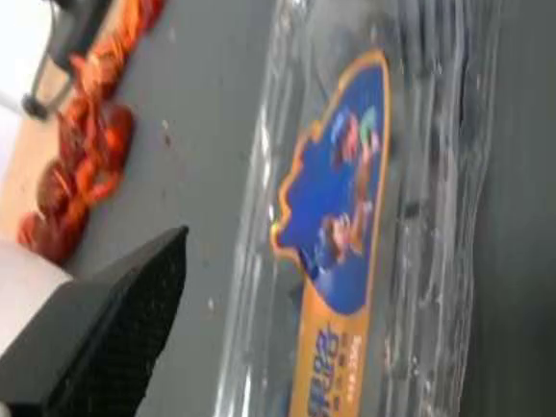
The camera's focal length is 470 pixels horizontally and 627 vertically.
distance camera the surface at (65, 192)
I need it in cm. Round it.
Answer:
46 centimetres.
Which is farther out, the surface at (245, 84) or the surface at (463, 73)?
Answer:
The more distant is the surface at (245, 84).
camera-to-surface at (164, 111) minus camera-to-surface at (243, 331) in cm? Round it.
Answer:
The gap is 16 centimetres.
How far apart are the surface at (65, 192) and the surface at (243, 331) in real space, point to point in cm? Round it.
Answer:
Roughly 29 centimetres.
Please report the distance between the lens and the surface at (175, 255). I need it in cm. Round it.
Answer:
Roughly 11 centimetres from the viewpoint.
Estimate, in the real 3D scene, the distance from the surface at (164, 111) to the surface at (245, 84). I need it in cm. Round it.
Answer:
I'd say 11 centimetres.
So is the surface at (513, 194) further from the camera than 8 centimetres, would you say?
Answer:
Yep.
